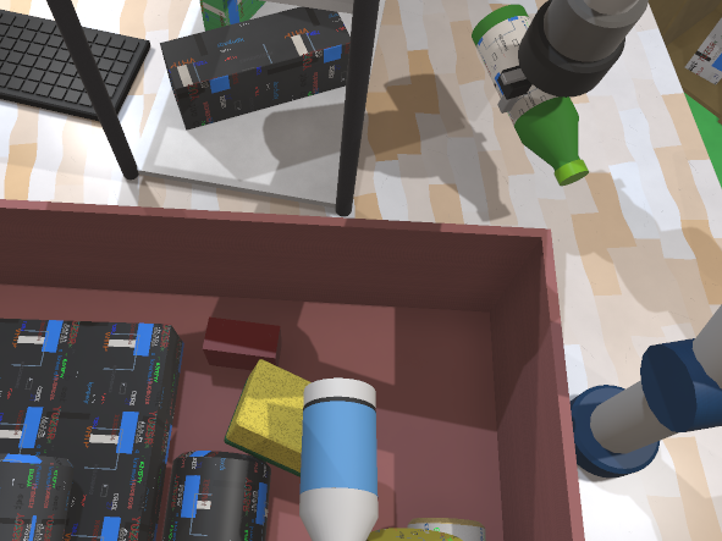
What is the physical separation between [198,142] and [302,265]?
250mm

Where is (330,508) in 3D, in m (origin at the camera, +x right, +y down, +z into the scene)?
(-0.022, 0.166, 0.458)

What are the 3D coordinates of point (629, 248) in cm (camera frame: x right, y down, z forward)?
(29.6, -2.4, 76.1)

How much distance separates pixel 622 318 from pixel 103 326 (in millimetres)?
532

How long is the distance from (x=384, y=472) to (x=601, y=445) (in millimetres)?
201

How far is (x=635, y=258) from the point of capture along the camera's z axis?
0.756 m

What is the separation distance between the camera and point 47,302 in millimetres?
673

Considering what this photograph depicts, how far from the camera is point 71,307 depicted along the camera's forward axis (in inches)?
26.49

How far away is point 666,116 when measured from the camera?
0.846m

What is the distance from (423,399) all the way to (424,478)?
75mm

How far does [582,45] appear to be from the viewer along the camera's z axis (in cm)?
56.3

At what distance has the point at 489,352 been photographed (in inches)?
27.20

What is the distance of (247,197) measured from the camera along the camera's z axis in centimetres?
75.1

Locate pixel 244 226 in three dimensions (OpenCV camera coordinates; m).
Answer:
(-0.099, -0.037, 0.553)

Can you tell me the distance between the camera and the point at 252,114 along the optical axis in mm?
790

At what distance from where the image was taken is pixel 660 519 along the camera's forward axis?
0.637m
